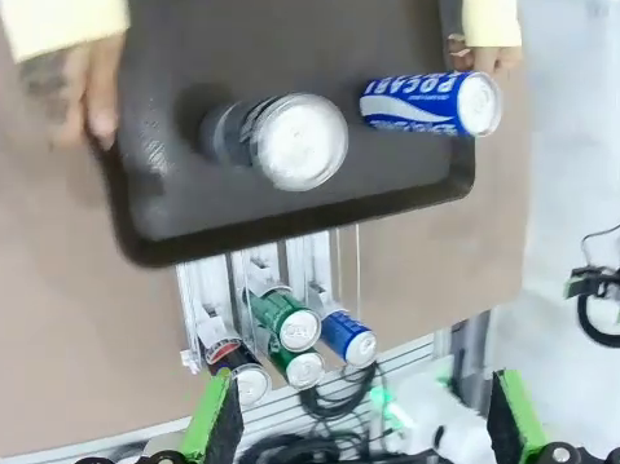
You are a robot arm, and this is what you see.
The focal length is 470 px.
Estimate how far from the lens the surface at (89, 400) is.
About 55.7cm.
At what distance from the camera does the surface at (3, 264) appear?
About 47.1cm.
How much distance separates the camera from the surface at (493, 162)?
About 80.4cm.
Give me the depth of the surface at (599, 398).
About 158.3cm.
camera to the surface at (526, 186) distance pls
About 86.8cm.
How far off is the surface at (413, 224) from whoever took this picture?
About 74.4cm.
